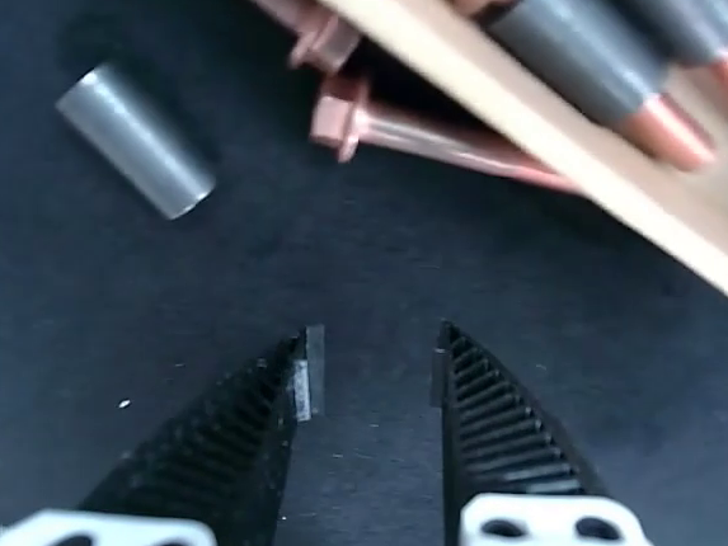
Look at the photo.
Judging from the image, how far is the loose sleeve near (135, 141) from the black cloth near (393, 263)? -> about 6.9 centimeters
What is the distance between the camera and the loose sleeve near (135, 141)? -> about 13.6 centimeters
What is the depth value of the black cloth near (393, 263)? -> about 15.1 centimeters
